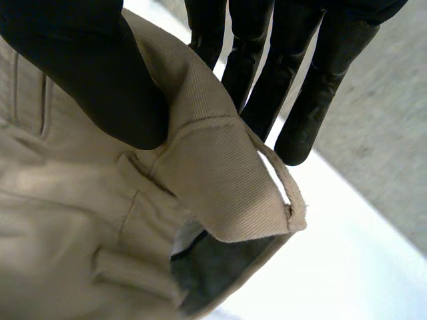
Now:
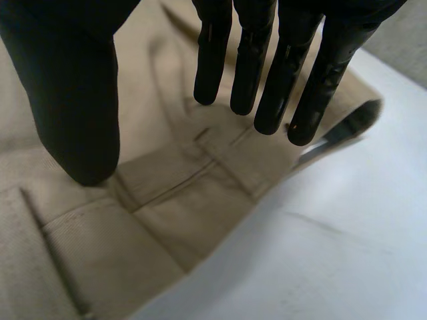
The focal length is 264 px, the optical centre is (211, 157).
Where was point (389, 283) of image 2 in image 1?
out of view
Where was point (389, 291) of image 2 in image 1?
out of view
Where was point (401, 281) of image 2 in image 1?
out of view
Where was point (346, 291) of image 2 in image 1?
out of view
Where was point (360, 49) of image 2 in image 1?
[280, 117]
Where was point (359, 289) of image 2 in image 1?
out of view
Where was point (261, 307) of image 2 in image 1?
out of view
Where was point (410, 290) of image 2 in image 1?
out of view
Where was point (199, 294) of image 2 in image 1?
out of view
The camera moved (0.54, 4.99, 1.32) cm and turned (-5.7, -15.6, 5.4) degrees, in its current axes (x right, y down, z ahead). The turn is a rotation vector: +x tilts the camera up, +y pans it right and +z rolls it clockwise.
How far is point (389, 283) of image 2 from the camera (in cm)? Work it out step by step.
Same point in image 1: out of view, so can't triangulate
Depth ≈ 16.2 cm
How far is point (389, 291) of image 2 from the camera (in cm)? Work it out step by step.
Same point in image 1: out of view, so can't triangulate
Depth ≈ 15.8 cm
